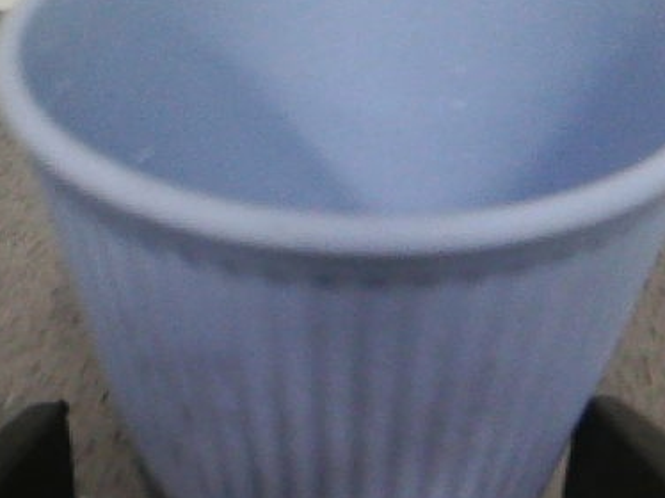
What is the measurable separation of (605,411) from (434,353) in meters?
0.039

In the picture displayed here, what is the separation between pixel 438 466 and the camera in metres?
0.093

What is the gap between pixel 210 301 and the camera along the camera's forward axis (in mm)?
77

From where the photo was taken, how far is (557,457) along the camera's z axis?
0.116 m

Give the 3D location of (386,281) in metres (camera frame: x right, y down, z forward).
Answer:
(0.004, 0.003, 0.072)

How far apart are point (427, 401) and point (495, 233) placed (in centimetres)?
2.0

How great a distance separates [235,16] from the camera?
13.1 cm

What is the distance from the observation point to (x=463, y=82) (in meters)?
0.139

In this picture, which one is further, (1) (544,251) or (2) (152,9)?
(2) (152,9)

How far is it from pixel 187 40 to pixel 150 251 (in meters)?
0.059

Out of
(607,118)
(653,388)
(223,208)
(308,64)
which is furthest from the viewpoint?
(653,388)

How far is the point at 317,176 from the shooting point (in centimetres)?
15.0

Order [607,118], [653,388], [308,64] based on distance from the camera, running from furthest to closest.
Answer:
[653,388]
[308,64]
[607,118]

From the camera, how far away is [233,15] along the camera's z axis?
131mm

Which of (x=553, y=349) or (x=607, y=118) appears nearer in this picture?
(x=553, y=349)

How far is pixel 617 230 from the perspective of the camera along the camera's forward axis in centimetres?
8.3

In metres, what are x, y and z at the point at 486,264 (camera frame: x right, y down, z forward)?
(0.013, 0.001, 0.074)

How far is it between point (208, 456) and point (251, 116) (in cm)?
6.2

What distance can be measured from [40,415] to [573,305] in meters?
0.064

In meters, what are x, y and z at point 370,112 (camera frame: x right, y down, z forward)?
(0.006, -0.023, 0.145)

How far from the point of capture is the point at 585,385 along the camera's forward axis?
10.3 cm

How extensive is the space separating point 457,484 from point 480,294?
30mm

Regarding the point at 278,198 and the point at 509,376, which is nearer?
the point at 509,376
